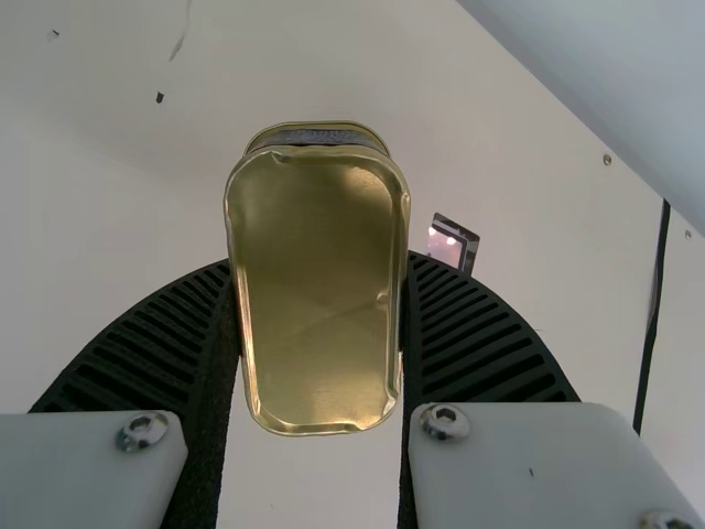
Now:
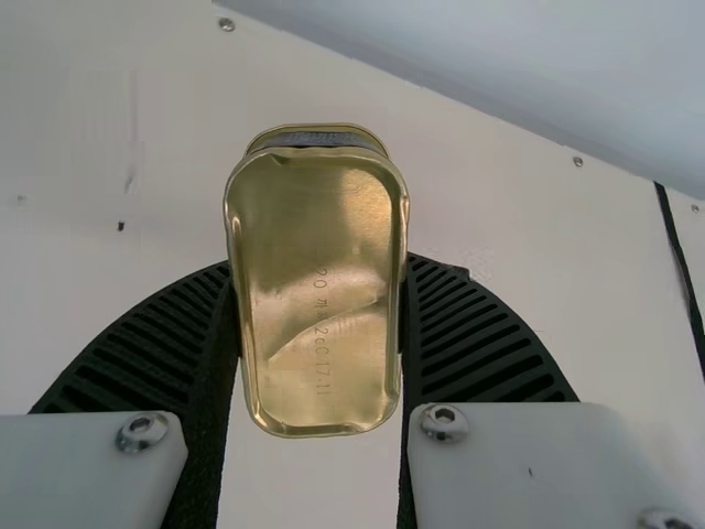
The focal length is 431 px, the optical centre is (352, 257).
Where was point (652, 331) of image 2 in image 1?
[614, 334]
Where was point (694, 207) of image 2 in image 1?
[687, 233]
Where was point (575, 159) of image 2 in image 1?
[605, 156]
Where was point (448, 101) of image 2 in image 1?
[511, 60]
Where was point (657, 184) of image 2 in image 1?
[665, 202]
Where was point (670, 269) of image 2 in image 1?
[647, 284]
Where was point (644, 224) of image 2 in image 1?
[642, 236]
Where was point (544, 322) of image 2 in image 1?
[530, 303]
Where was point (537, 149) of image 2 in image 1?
[575, 135]
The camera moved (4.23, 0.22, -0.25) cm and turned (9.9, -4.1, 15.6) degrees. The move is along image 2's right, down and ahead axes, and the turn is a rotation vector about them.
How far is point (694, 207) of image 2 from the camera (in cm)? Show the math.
In image 1: (687, 233)
Lens distortion: small
With the camera's turn undone = (687, 233) rotated by (-9.9, 4.1, -15.6) degrees = (724, 210)
Disparity in x = 724 − 694 = 30 px
Pixels from centre = 724 − 352 = 372 px
Depth = (focal length × move right − pixels from centre × move ahead) / disparity = (431 × 4.23 − 372 × (-0.25)) / 30 = (1823.13 − (-93)) / 30 = 1916.13 / 30 = 63.9 cm
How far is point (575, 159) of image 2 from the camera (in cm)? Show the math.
In image 1: (605, 156)
Lens distortion: small
With the camera's turn undone = (605, 156) rotated by (-9.9, 4.1, -15.6) degrees = (610, 161)
Disparity in x = 610 − 575 = 35 px
Pixels from centre = 610 − 352 = 258 px
Depth = (focal length × move right − pixels from centre × move ahead) / disparity = (431 × 4.23 − 258 × (-0.25)) / 35 = (1823.13 − (-64.5)) / 35 = 1887.63 / 35 = 53.9 cm
